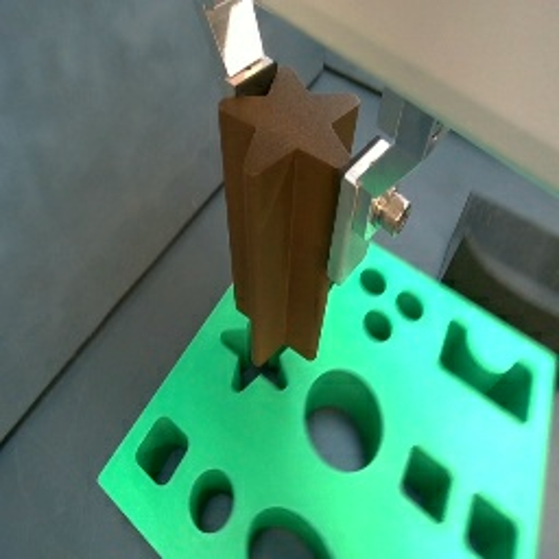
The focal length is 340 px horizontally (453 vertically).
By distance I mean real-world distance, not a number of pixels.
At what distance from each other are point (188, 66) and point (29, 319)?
0.215 metres

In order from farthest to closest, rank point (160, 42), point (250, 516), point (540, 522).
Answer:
point (160, 42), point (540, 522), point (250, 516)

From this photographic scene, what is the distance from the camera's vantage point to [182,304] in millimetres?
323

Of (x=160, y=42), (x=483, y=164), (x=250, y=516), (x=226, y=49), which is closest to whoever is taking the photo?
(x=226, y=49)

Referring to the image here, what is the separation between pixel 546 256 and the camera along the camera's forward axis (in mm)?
336

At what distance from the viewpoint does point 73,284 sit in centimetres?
28.1

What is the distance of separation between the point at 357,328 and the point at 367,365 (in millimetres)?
24

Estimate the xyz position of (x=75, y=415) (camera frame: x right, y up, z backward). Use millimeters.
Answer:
(-158, -81, -272)

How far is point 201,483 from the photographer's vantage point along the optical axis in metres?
0.217

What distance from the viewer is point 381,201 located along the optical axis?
10.6 centimetres

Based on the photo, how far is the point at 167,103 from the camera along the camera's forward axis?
316mm

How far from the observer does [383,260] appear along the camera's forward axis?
28.9 cm

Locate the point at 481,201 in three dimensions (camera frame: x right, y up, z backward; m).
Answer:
(0.216, 0.062, -0.351)

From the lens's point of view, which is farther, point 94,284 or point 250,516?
point 94,284

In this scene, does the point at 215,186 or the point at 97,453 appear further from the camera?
the point at 215,186

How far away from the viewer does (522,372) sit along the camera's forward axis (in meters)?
0.251

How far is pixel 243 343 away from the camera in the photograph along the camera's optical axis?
26.8 cm

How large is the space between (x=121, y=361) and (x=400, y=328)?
0.762 feet

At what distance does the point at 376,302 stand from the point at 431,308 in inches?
1.69

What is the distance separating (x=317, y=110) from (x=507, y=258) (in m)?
0.316

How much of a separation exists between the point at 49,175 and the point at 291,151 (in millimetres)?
214

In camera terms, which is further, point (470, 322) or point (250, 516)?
point (470, 322)

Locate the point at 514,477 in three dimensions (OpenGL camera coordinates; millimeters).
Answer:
(151, -92, -212)
